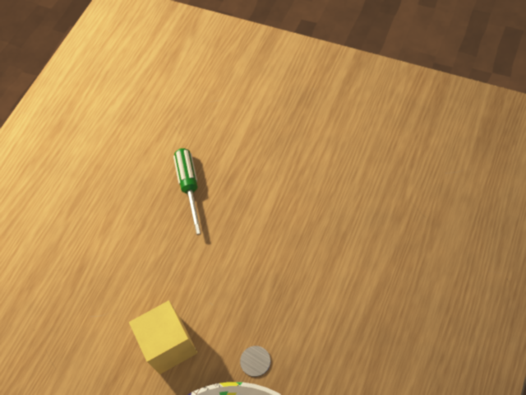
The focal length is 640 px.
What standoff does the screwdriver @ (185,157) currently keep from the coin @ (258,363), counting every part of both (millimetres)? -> 111 millimeters
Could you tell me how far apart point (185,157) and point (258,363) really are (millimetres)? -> 205 millimeters
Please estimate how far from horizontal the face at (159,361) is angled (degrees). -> 90°
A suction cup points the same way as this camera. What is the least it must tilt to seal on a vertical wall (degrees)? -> 61°
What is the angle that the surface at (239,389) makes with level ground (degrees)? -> 58°
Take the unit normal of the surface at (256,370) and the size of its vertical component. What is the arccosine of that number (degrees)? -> 1°
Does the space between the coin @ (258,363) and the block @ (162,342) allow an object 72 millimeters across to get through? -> no
